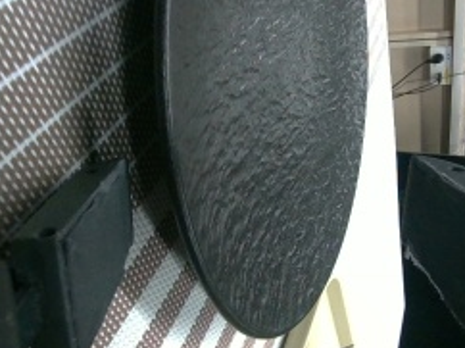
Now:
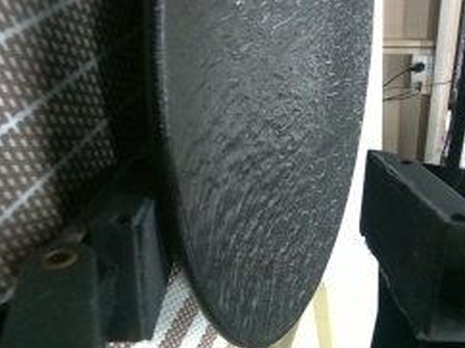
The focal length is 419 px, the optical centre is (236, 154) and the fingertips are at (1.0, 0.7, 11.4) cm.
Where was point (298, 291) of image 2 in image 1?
[307, 289]
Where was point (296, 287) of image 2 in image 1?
[305, 285]
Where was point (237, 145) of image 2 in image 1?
[241, 169]
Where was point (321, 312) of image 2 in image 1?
[338, 308]
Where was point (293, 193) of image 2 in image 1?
[298, 202]
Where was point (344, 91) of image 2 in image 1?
[344, 104]
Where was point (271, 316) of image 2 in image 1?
[281, 311]
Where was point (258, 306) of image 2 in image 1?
[267, 303]
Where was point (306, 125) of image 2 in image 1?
[308, 140]
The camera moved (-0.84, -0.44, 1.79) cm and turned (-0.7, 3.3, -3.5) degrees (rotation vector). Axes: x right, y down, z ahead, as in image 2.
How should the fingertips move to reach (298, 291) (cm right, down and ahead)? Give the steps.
Match in image 1: (307, 289)
Lens distortion: small
With the camera's turn undone = (307, 289) rotated by (0.7, -3.3, 3.5) degrees = (274, 286)
Disparity in x = 274 - 298 = -24 px
Pixels from centre = 274 - 236 = 38 px
Depth = (focal length * move right - pixels from centre * move ahead) / disparity = (419 * (-0.84) - 38 * 1.79) / (-24) = (-351.96 - 68.02) / (-24) = -419.98 / (-24) = 17.5 cm
Right of the camera = (x - centre x) * depth / focal length = (298 - 236) * 17.5 / 419 = 2.6 cm
Down from the camera = (y - centre y) * depth / focal length = (291 - 154) * 17.5 / 419 = 5.7 cm
From the fingertips = (right, down, depth) - fingertips = (2.6, 5.7, 17.5) - (1.0, 0.7, 11.4) = (1.6, 5.0, 6.1) cm
Between the fingers? no
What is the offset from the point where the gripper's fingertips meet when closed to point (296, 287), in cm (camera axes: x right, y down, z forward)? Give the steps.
Match in image 1: (305, 285)
Lens distortion: small
With the camera's turn undone = (305, 285) rotated by (0.7, -3.3, 3.5) degrees = (272, 282)
Disparity in x = 272 - 296 = -24 px
Pixels from centre = 272 - 236 = 36 px
Depth = (focal length * move right - pixels from centre * move ahead) / disparity = (419 * (-0.84) - 36 * 1.79) / (-24) = (-351.96 - 64.44) / (-24) = -416.4 / (-24) = 17.3 cm
Right of the camera = (x - centre x) * depth / focal length = (296 - 236) * 17.3 / 419 = 2.5 cm
Down from the camera = (y - centre y) * depth / focal length = (287 - 154) * 17.3 / 419 = 5.5 cm
From the fingertips = (right, down, depth) - fingertips = (2.5, 5.5, 17.3) - (1.0, 0.7, 11.4) = (1.5, 4.8, 5.9) cm
Between the fingers? no
